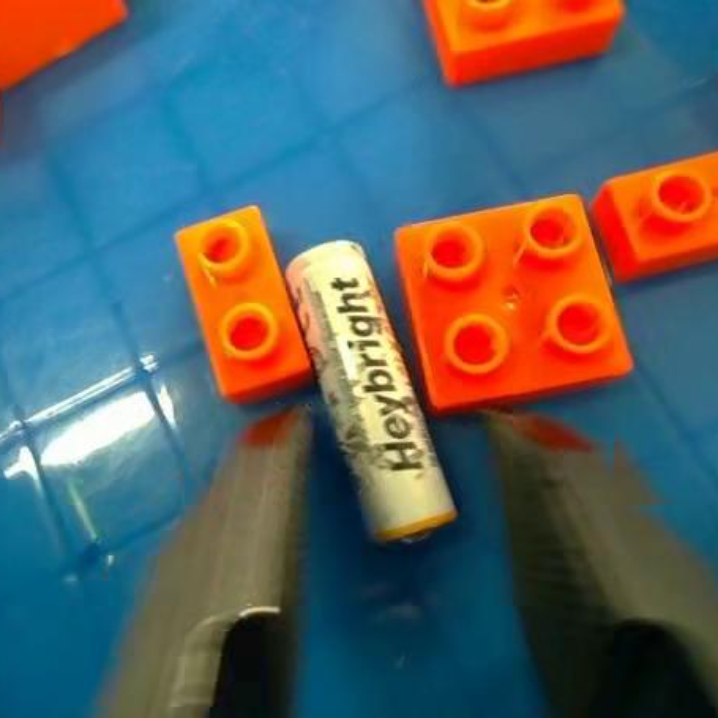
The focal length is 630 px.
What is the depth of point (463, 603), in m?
0.100
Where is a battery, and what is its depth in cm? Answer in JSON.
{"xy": [376, 414], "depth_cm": 9.9}
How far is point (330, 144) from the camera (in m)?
0.128
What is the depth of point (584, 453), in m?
0.076
